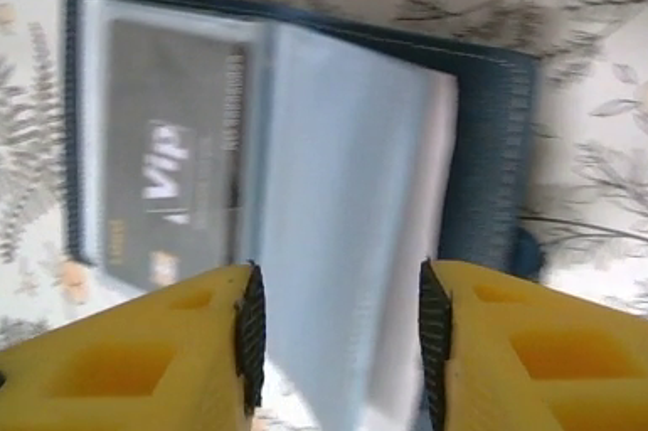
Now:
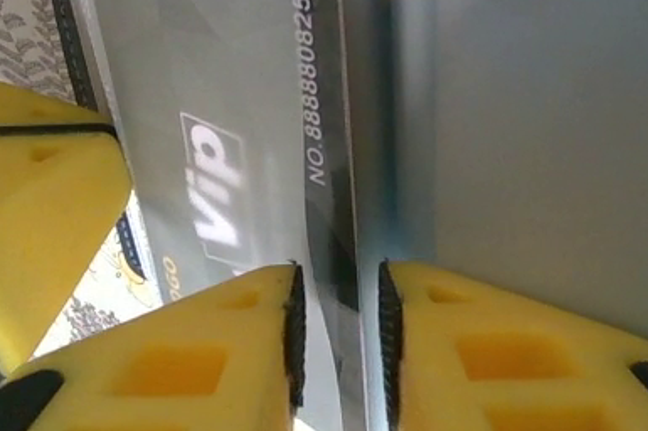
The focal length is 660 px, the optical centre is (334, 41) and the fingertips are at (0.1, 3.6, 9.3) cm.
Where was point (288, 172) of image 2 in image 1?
[219, 151]
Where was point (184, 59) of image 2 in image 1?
[160, 89]
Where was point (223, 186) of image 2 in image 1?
[172, 160]
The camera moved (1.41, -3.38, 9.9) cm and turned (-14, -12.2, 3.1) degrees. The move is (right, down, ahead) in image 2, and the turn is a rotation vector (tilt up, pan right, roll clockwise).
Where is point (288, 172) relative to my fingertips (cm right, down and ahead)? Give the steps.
In image 1: (219, 151)
Lens distortion: small
Without the rotation = (219, 151) rotated by (14, 12.2, -3.1) degrees = (363, -10)
Parallax in y = -10 - 172 = -182 px
Pixels from centre = -10 - 41 = -51 px
Depth = (focal length * move down - pixels from centre * move ahead) / parallax = (660 * (-3.38) - (-51) * 9.9) / (-182) = (-2230.8 - (-504.9)) / (-182) = -1725.9 / (-182) = 9.5 cm
Right of the camera = (x - centre x) * depth / focal length = (288 - 334) * 9.5 / 660 = -0.7 cm
Down from the camera = (y - centre y) * depth / focal length = (172 - 41) * 9.5 / 660 = 1.9 cm
From the fingertips = (right, down, depth) - fingertips = (-0.7, 1.9, 9.5) - (0.1, 3.6, 9.3) = (-0.8, -1.7, 0.2) cm
Is that point where the fingertips would close? maybe
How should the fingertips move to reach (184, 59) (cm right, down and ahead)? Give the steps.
In image 1: (160, 89)
Lens distortion: small
Without the rotation = (160, 89) rotated by (14, 12.2, -3.1) degrees = (302, -68)
Parallax in y = -68 - 59 = -127 px
Pixels from centre = -68 - 41 = -109 px
Depth = (focal length * move down - pixels from centre * move ahead) / parallax = (660 * (-3.38) - (-109) * 9.9) / (-127) = (-2230.8 - (-1079.1)) / (-127) = -1151.7 / (-127) = 9.1 cm
Right of the camera = (x - centre x) * depth / focal length = (184 - 334) * 9.1 / 660 = -2.1 cm
Down from the camera = (y - centre y) * depth / focal length = (59 - 41) * 9.1 / 660 = 0.2 cm
From the fingertips = (right, down, depth) - fingertips = (-2.1, 0.2, 9.1) - (0.1, 3.6, 9.3) = (-2.2, -3.4, -0.2) cm
Is that point where the fingertips would close? no
